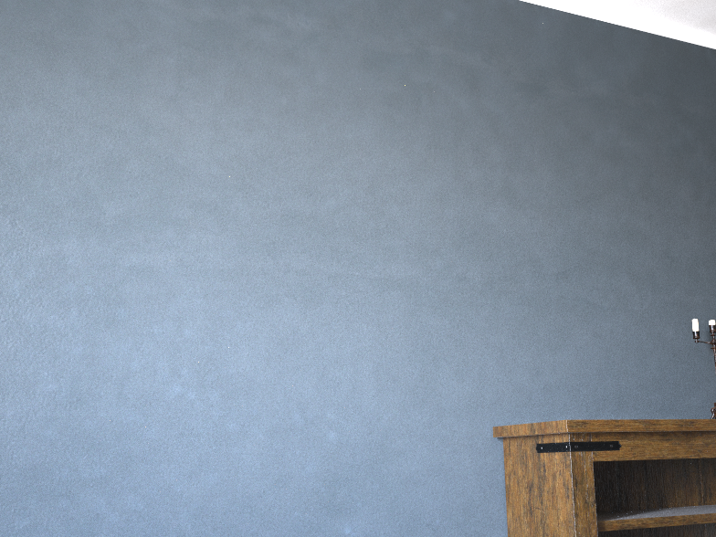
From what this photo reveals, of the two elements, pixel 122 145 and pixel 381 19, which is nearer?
pixel 122 145

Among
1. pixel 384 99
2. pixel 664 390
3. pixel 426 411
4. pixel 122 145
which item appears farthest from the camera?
pixel 664 390

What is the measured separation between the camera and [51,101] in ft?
8.58

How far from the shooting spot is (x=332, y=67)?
3023mm

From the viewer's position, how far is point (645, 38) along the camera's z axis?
3.67 meters

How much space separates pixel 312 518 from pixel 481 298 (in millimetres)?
1028

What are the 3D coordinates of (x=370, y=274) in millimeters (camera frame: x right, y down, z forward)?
(44, 22, 2891)

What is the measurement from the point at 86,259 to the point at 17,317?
26cm

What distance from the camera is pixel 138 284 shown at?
2581 millimetres

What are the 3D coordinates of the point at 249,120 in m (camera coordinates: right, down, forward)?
(-0.37, -0.51, 2.85)

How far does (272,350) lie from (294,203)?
1.72 feet

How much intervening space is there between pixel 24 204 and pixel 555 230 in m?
1.95

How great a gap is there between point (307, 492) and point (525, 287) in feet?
3.83

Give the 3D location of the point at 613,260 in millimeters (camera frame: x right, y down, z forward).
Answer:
(1061, -33, 3323)

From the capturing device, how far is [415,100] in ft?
10.3

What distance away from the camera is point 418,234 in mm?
3003

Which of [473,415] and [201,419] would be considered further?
[473,415]

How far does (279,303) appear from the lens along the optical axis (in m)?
2.74

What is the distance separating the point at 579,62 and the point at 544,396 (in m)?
1.46

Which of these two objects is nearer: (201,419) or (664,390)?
(201,419)

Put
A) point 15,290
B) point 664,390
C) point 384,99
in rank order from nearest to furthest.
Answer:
point 15,290 → point 384,99 → point 664,390

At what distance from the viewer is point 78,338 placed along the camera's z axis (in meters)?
2.48

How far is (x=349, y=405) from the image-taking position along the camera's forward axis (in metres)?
2.75
